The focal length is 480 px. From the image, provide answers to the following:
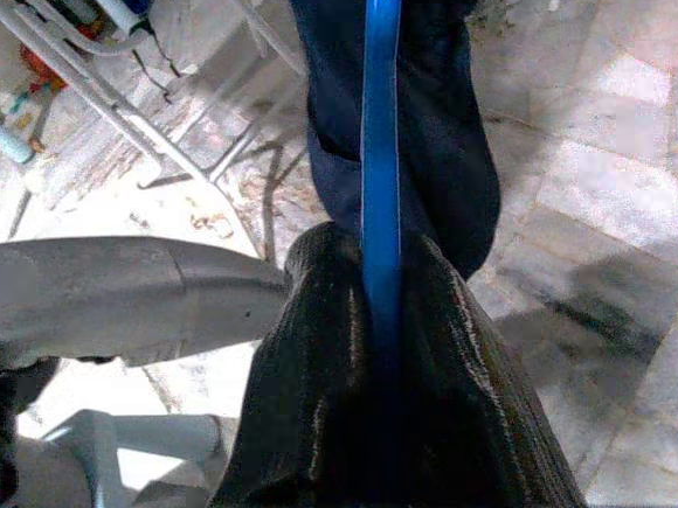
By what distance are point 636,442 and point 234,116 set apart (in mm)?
1174

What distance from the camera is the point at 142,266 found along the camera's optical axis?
33.9 centimetres

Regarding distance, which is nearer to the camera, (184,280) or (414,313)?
(414,313)

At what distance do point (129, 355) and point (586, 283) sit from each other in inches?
27.52

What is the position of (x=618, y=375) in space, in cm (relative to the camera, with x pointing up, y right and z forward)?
(-18.0, 41.4, 70.5)

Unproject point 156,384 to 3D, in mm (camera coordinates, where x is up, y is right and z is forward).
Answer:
(-281, -394, 1019)

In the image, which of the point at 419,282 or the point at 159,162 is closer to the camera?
the point at 419,282

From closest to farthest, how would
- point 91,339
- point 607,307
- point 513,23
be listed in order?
point 91,339 < point 607,307 < point 513,23

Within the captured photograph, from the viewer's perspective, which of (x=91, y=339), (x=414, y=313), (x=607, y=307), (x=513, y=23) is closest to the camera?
(x=414, y=313)

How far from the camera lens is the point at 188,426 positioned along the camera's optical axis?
2.780 feet

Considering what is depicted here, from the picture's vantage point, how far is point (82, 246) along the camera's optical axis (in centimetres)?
32.2

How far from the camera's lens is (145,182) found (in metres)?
1.375

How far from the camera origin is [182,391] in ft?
3.214

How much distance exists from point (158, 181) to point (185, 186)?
12.4 cm

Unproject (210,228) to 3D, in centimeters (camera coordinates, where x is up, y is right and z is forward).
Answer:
(6.3, -31.6, 116.1)

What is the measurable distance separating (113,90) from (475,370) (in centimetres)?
105.1

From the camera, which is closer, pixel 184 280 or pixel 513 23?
pixel 184 280

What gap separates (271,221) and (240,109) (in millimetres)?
436

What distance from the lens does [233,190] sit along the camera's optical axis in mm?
1193

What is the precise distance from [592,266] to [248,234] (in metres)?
0.701

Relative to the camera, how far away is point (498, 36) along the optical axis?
41.27 inches

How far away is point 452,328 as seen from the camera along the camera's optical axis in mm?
65

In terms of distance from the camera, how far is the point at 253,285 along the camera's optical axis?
16.39 inches
